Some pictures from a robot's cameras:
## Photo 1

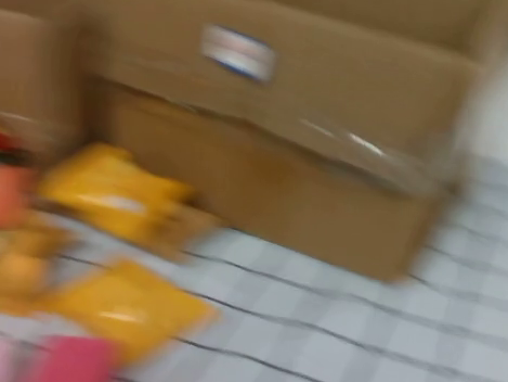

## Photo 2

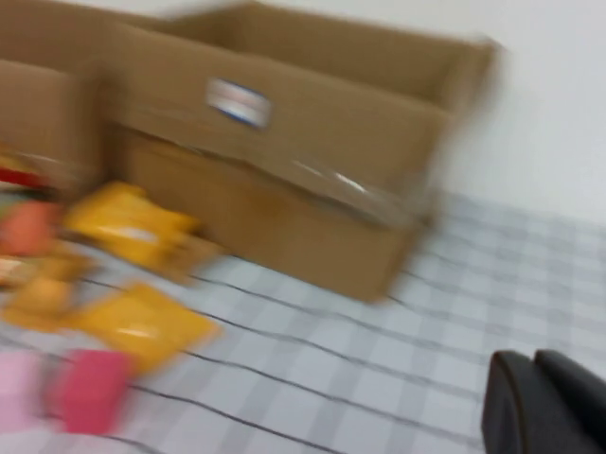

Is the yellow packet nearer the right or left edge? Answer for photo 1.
left
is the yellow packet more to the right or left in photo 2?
left
